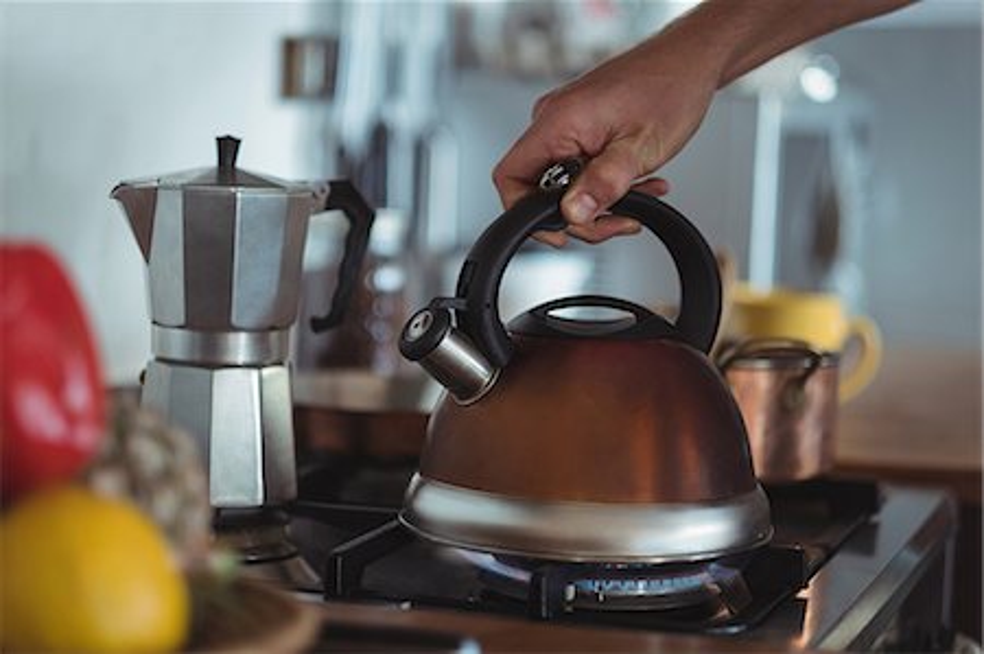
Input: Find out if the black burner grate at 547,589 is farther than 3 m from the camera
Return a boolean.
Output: false
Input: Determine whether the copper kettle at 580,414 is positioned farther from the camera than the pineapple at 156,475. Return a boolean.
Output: true
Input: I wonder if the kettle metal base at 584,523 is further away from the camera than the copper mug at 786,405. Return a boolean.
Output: false
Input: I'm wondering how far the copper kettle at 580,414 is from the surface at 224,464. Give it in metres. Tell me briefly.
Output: About 0.3 m.
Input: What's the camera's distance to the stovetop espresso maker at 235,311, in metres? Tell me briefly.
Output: 1.8 m or so.
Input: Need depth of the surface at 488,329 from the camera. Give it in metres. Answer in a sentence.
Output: It's roughly 1.7 m from the lens.
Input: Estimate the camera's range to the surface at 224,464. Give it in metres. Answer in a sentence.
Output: It's about 1.8 m away.
